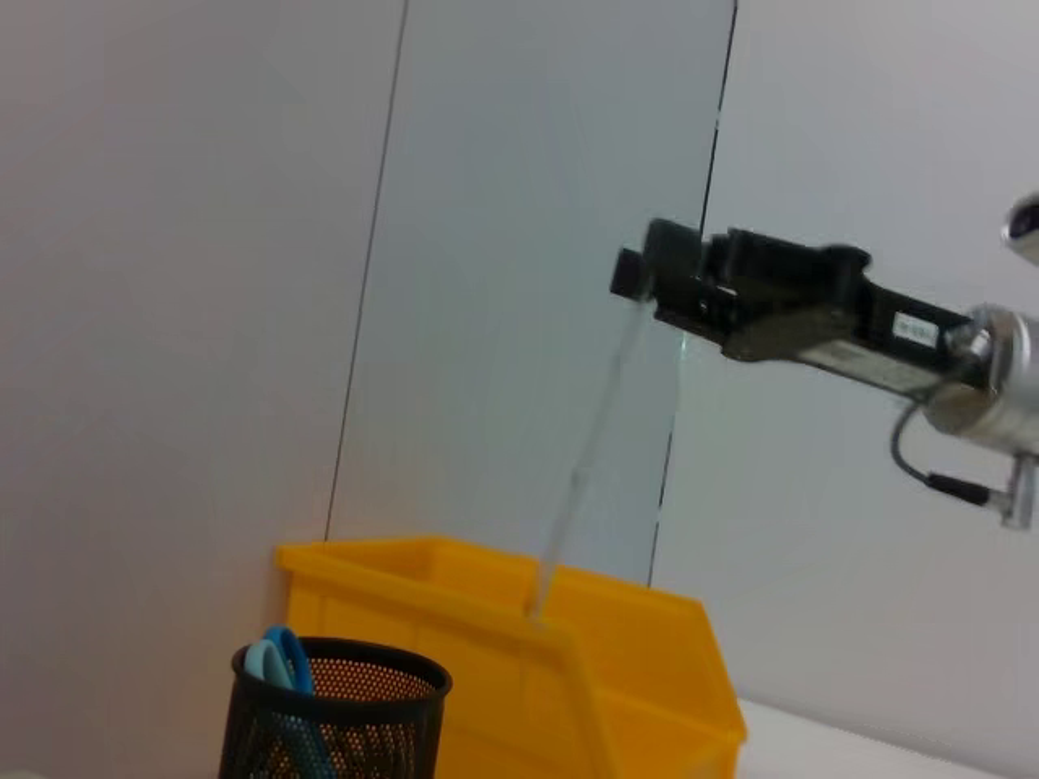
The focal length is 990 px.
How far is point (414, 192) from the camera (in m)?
0.58
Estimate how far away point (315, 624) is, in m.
0.51
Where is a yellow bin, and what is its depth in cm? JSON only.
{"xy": [539, 721], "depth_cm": 42.6}
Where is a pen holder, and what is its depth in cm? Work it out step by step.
Location: (374, 713)
Edges: (229, 708), (442, 708)
Span in pixels = 442 − 229 = 213 px
Actual span ≈ 7.4 cm
Depth = focal length × actual span / span in pixels = 990 × 7.4 / 213 = 34.4 cm
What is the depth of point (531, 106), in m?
0.67
